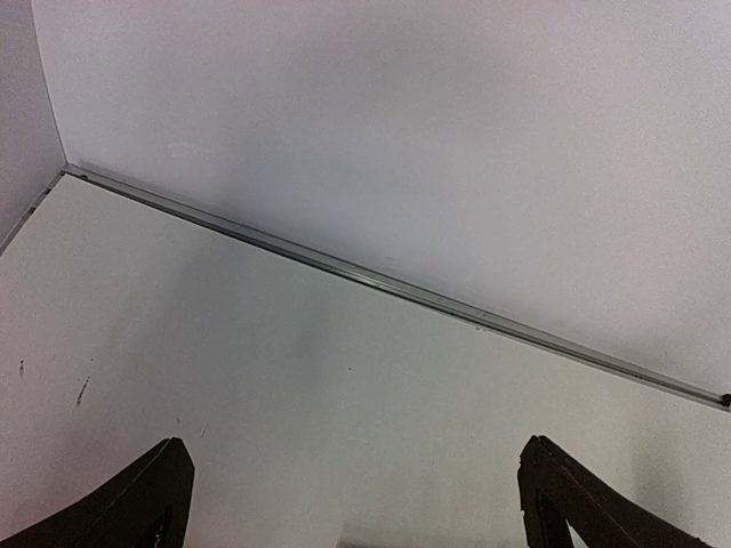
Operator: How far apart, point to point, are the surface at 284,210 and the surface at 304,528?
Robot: 0.272m
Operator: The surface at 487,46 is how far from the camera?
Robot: 0.200m
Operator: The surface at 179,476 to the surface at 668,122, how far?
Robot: 0.325m
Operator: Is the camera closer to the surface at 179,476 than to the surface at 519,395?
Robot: Yes
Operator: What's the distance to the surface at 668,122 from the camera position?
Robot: 0.195m
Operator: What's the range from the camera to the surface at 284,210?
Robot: 0.356m
